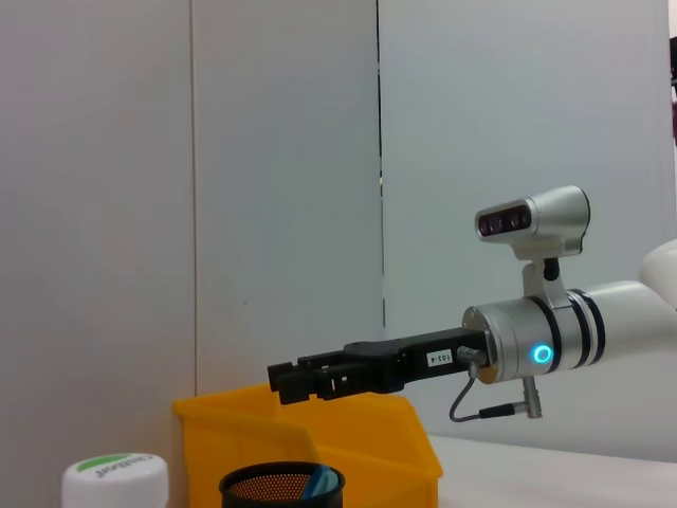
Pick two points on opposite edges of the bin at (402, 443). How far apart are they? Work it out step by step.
True span ≈ 23.3 cm
Edges: (184, 446), (431, 446)
Apparent span = 431 - 184 = 247 px
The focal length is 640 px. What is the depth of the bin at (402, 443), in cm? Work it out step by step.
Distance = focal length · true span / apparent span = 640 · 23.3 / 247 = 60.4 cm
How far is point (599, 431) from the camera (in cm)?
85.5
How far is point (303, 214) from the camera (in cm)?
81.9
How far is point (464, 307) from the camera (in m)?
0.94
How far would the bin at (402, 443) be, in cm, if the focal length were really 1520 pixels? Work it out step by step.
Distance = focal length · true span / apparent span = 1520 · 23.3 / 247 = 143.4 cm
